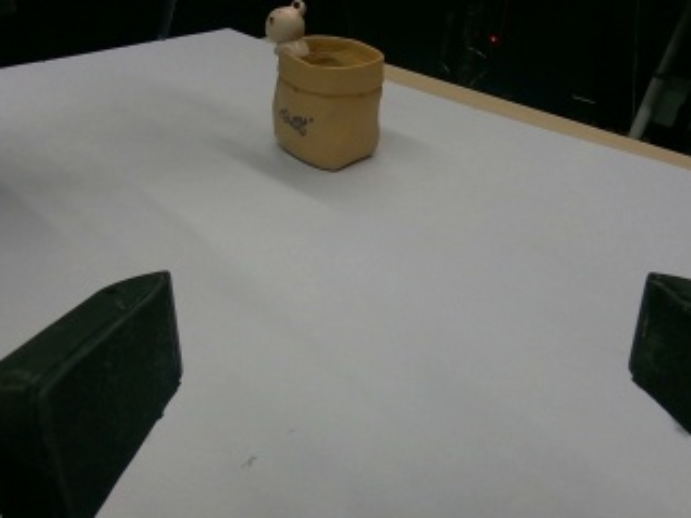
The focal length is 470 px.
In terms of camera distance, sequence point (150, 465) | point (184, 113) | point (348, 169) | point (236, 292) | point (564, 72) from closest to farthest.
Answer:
1. point (150, 465)
2. point (236, 292)
3. point (348, 169)
4. point (184, 113)
5. point (564, 72)

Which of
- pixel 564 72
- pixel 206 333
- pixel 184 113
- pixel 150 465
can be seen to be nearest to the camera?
pixel 150 465

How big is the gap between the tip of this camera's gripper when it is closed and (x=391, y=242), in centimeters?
17.6

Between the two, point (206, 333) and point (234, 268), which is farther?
point (234, 268)

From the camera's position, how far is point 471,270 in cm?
26.8

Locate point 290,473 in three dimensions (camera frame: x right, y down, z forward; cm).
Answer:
(-2.0, 8.0, 17.6)

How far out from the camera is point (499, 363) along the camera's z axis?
8.50 inches

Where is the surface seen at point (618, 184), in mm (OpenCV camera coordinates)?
(208, -57, 348)

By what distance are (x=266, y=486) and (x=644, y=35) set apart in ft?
6.193

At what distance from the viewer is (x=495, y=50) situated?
1.899 metres

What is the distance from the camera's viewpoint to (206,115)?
0.431m

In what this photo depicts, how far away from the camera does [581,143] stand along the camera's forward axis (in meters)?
0.402

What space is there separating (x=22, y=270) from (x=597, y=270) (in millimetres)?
324

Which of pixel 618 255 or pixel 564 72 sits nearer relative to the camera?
pixel 618 255

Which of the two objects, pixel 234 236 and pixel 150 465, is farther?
pixel 234 236

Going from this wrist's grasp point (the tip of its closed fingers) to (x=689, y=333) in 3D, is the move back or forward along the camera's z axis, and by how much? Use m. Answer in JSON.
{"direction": "back", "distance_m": 0.037}

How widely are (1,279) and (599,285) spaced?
0.327 m

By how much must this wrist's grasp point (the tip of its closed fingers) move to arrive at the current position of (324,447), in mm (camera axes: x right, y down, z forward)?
(-21, 67, 72)

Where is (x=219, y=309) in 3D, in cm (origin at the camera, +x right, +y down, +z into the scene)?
(-6.4, 2.6, 24.1)

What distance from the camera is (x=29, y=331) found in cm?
22.9

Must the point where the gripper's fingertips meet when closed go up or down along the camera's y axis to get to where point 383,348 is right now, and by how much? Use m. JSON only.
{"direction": "down", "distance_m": 0.036}

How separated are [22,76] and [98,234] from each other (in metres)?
0.325

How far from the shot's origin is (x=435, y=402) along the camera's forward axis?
0.656ft

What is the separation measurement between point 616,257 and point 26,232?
0.358 m

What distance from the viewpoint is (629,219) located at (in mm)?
313

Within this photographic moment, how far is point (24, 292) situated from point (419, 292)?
0.207 meters

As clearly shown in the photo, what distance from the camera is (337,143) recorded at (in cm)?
34.0
